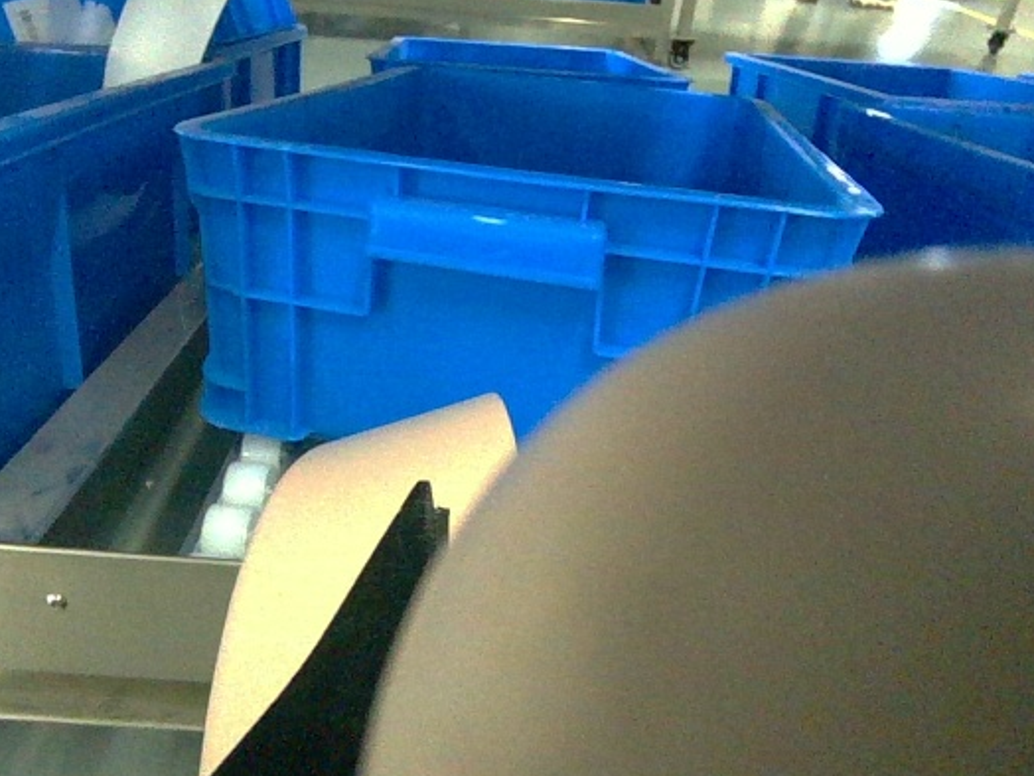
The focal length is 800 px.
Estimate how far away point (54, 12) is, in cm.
72.1
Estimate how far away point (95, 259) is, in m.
0.451
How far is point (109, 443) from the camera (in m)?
0.380
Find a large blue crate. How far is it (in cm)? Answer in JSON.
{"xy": [431, 235], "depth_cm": 34.0}
